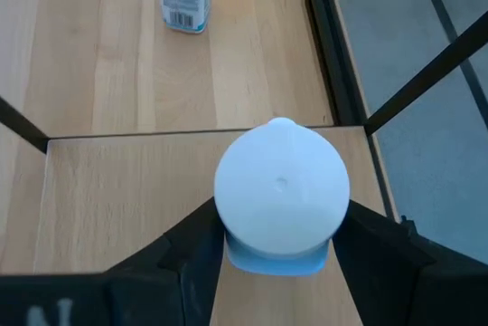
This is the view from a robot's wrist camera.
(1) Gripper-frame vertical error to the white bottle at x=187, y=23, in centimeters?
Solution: 7.9cm up
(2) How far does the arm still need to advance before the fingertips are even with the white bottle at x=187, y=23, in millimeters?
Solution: 181mm
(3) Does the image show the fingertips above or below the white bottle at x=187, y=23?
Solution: below
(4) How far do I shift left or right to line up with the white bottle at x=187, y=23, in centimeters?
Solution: 6.7cm to the left
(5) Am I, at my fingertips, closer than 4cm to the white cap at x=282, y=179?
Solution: yes
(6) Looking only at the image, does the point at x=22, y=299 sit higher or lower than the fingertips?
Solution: lower
